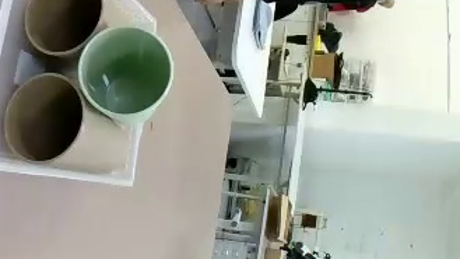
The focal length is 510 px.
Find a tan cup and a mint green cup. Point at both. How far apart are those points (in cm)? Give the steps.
Tan cup: at (53, 130), depth ≈ 50.5 cm
Mint green cup: at (125, 69), depth ≈ 48.3 cm
Gap across the image ≈ 10.0 cm
Depth gap = 50.5 - 48.3 = 2.2 cm
Distance = sqrt(gap across the image^2 + depth gap^2) = sqrt(10.0^2 + 2.2^2) = 10.2 cm
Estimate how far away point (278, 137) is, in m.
4.331
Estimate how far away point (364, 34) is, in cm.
443.8
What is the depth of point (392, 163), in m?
4.740
